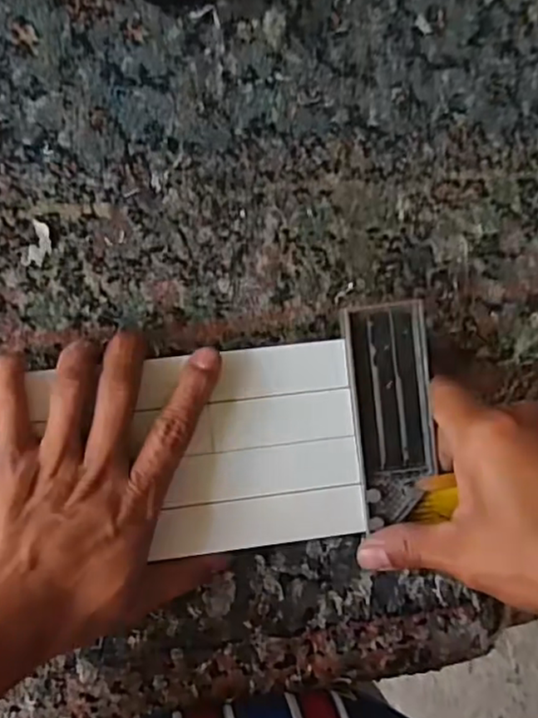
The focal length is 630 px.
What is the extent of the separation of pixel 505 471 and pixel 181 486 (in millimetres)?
144

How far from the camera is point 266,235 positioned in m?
0.358

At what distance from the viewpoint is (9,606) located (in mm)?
243

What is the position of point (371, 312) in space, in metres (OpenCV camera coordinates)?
(0.051, -0.022, 0.337)

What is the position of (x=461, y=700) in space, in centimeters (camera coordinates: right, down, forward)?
(40.1, 72.2, 132.1)

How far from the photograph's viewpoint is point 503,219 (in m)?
0.391

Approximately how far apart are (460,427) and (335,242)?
0.130 metres

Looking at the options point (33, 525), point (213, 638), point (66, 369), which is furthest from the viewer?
point (213, 638)

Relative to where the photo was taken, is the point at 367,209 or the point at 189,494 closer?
the point at 189,494

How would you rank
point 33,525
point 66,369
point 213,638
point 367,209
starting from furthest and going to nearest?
point 367,209 → point 213,638 → point 66,369 → point 33,525

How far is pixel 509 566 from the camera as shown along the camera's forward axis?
0.274m

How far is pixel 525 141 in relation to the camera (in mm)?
399

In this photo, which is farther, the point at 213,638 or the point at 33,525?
the point at 213,638

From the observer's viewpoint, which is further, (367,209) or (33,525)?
(367,209)

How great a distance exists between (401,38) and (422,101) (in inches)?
1.44

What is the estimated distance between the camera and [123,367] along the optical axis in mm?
290

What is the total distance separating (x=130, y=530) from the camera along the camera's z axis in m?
0.273

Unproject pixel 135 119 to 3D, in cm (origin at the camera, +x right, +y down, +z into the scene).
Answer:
(-7.3, -12.6, 34.7)

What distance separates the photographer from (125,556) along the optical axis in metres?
0.270

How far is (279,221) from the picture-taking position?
360 mm

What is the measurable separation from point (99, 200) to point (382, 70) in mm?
174

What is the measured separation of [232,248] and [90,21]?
0.138m

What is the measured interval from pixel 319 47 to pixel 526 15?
0.406 ft
